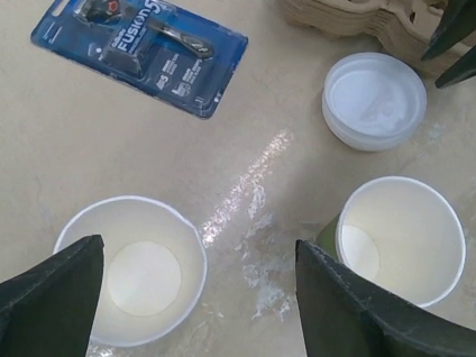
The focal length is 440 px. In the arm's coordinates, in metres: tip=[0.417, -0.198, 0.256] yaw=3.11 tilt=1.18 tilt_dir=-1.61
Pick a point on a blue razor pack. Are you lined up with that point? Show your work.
Blue razor pack: pixel (103, 24)
Spot straight below the gripper: (197, 282)
Gap right in the picture ≈ -0.100 m
Gap up in the picture ≈ 0.261 m
Picture right, in the arm's axes = (cos(yaw), sin(yaw)) = (cos(3.11), sin(3.11)) = (-1.000, 0.032)
Picture up, in the arm's axes = (-sin(yaw), cos(yaw)) = (-0.032, -1.000)
Move = gap right * picture right + gap up * picture up = -0.100 * (-1.000, 0.032) + 0.261 * (-0.032, -1.000) = (0.092, -0.264) m
Goal = tip + move = (0.417, -0.198) + (0.092, -0.264) = (0.509, -0.462) m
Length of the move = sqrt(0.092^2 + (-0.264)^2) = 0.280 m
Lined up (within 0.02 m)? 0.280 >= 0.02, so no
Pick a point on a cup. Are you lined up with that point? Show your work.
Cup: pixel (397, 234)
Spot straight below the gripper: (197, 282)
Gap right in the picture ≈ 0.165 m
Gap up in the picture ≈ 0.049 m
Picture right, in the arm's axes = (cos(yaw), sin(yaw)) = (cos(3.11), sin(3.11)) = (-1.000, 0.032)
Picture up, in the arm's axes = (-sin(yaw), cos(yaw)) = (-0.032, -1.000)
Move = gap right * picture right + gap up * picture up = 0.165 * (-1.000, 0.032) + 0.049 * (-0.032, -1.000) = (-0.167, -0.044) m
Goal = tip + move = (0.417, -0.198) + (-0.167, -0.044) = (0.250, -0.242) m
Length of the move = sqrt((-0.167)^2 + (-0.044)^2) = 0.173 m
Lined up (within 0.02 m)? 0.173 >= 0.02, so no
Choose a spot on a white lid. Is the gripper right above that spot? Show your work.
White lid: pixel (375, 94)
Spot straight below the gripper: (197, 282)
Gap right in the picture ≈ 0.163 m
Gap up in the picture ≈ 0.183 m
Picture right, in the arm's axes = (cos(yaw), sin(yaw)) = (cos(3.11), sin(3.11)) = (-1.000, 0.032)
Picture up, in the arm's axes = (-sin(yaw), cos(yaw)) = (-0.032, -1.000)
Move = gap right * picture right + gap up * picture up = 0.163 * (-1.000, 0.032) + 0.183 * (-0.032, -1.000) = (-0.169, -0.178) m
Goal = tip + move = (0.417, -0.198) + (-0.169, -0.178) = (0.248, -0.376) m
Length of the move = sqrt((-0.169)^2 + (-0.178)^2) = 0.245 m
Lined up (within 0.02 m)? 0.245 >= 0.02, so no
